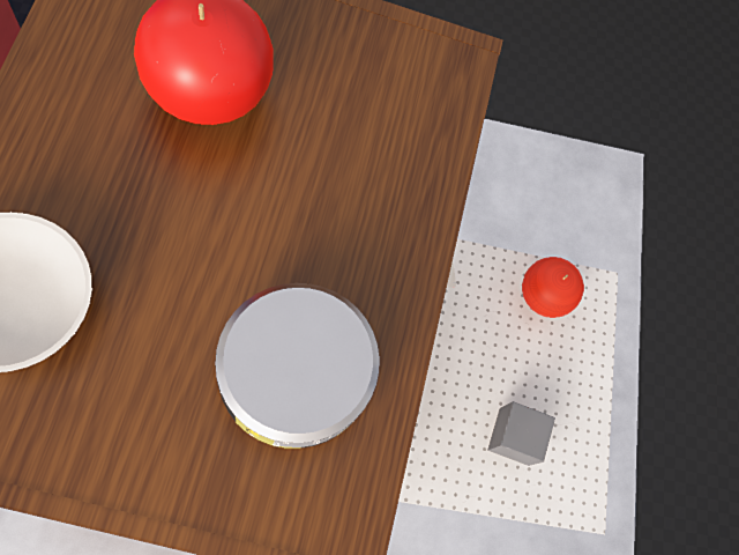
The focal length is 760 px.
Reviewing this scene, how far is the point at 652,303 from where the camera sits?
175.2 cm

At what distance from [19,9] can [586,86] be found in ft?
4.43

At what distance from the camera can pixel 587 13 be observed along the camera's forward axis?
6.531 feet

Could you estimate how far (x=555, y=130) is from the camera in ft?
6.11

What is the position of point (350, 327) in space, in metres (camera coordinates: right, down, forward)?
(-0.010, 0.027, 0.406)

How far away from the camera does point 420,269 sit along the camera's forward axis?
1.511ft

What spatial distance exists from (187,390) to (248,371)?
0.157 ft

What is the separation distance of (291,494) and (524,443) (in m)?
0.45

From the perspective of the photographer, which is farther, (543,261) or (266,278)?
(543,261)

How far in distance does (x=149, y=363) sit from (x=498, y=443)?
0.48 m

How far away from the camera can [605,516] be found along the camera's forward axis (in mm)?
838

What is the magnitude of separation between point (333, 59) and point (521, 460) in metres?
0.51

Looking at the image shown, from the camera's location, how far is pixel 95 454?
15.81 inches

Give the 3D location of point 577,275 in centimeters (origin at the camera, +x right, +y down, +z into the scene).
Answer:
(23.8, -0.2, 85.8)

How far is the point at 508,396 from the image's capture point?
0.86 m

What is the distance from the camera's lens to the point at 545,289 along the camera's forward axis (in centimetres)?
84.8

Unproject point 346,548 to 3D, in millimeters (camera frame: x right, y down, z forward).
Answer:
(-12, 144, 405)

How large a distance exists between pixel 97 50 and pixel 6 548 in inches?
20.22

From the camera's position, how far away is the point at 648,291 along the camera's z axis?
176.0cm
